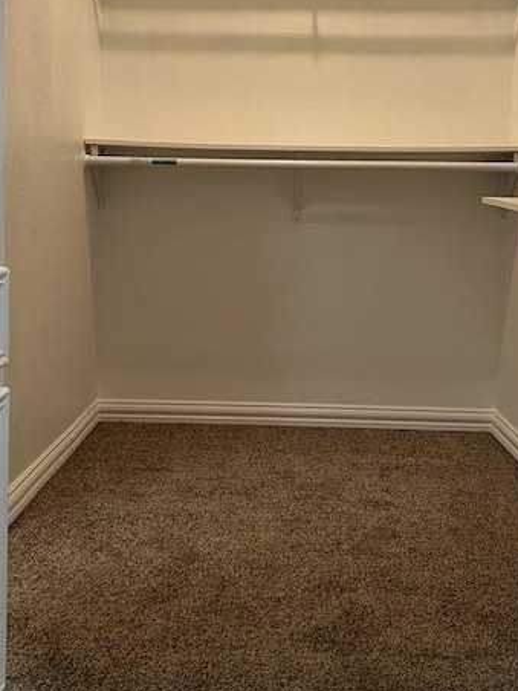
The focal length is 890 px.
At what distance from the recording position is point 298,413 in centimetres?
364

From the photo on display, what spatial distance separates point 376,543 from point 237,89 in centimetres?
193

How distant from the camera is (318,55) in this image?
11.3ft

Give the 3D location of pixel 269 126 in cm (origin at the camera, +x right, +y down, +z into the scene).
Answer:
(4, -86, 348)

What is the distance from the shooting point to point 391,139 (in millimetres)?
3486

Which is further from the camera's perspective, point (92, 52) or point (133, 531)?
point (92, 52)

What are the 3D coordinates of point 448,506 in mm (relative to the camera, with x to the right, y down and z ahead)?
(561, 477, 2673)

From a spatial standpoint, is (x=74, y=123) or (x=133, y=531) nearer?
(x=133, y=531)

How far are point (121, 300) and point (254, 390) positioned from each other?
2.14 feet

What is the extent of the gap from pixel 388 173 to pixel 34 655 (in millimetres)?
2365

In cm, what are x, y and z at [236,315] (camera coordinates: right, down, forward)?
(-9, -12, 362)

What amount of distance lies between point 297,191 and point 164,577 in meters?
1.86

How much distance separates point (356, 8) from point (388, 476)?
1.78 m

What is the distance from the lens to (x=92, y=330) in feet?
11.5

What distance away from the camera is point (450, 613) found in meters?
1.95

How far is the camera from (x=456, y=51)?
3423 millimetres

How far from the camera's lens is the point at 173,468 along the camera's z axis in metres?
2.98

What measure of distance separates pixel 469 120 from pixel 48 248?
1726mm

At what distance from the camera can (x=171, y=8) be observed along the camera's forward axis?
3428 mm

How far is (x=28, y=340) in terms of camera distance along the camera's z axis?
101 inches
